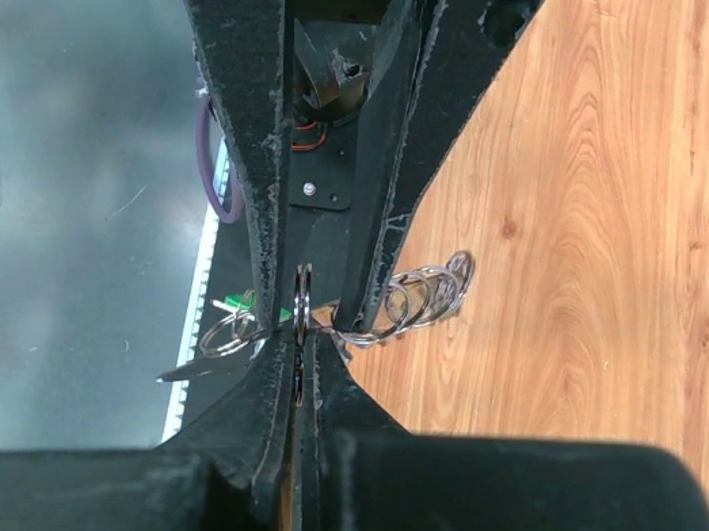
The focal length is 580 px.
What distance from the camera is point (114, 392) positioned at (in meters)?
0.46

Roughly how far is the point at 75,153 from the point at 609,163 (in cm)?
45.3

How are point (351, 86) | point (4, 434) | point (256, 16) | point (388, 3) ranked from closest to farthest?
1. point (256, 16)
2. point (388, 3)
3. point (351, 86)
4. point (4, 434)

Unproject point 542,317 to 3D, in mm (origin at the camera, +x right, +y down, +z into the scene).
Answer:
(146, 41, 470)

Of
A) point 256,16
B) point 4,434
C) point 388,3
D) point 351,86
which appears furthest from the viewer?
point 4,434

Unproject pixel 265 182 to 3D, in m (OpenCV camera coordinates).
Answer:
(-0.017, -0.016, 0.109)

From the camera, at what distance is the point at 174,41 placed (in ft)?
1.69

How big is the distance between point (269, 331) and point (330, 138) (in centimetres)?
37.2

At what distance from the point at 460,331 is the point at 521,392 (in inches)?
2.54

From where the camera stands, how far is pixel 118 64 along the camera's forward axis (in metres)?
0.51

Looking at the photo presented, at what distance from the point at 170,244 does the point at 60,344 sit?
125mm

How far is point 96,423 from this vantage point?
0.45 metres

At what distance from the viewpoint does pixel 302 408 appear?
0.305 feet

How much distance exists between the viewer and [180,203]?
19.12 inches

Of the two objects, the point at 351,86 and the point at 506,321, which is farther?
the point at 506,321

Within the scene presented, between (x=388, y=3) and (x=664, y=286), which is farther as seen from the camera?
(x=664, y=286)

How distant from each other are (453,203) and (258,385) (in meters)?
0.40

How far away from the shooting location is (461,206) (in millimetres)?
486

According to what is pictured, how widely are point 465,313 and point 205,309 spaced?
0.21 metres

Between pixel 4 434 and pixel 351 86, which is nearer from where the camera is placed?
pixel 351 86

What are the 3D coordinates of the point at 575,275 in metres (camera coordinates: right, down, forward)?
(0.173, 0.008, 0.476)

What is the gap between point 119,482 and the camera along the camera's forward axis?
0.104 feet

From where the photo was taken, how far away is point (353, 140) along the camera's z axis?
486 mm
